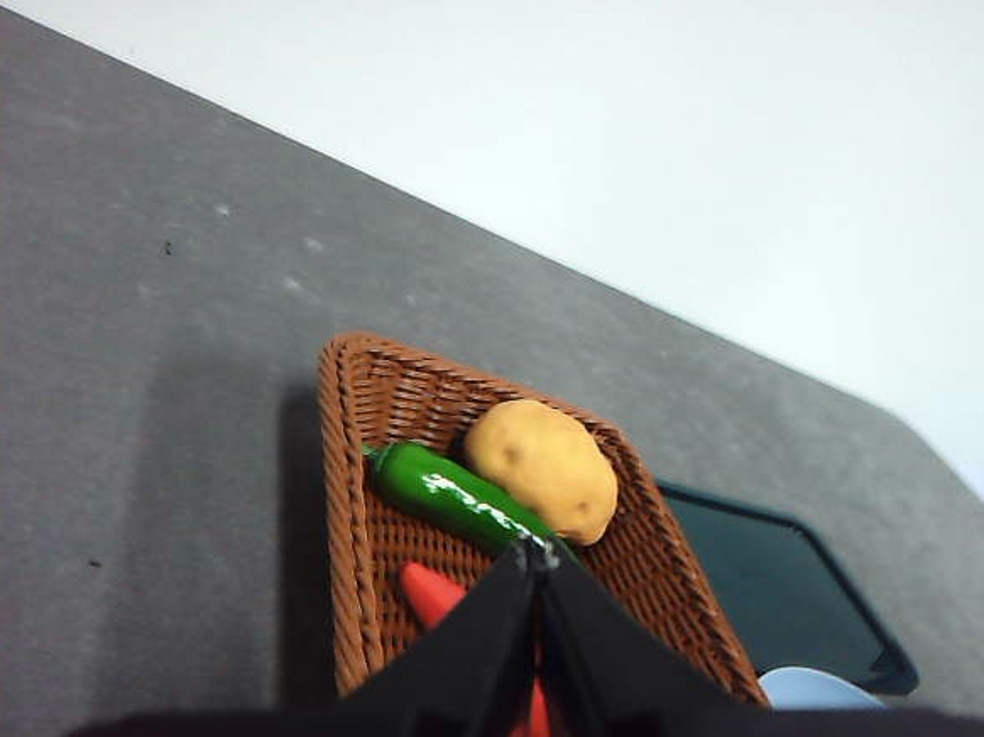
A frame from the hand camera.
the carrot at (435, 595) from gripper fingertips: 195 mm
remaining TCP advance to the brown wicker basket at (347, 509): 142 mm
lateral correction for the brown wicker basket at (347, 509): left
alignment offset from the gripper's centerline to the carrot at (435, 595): left by 42 mm and down by 112 mm
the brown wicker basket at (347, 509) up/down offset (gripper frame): down by 66 mm
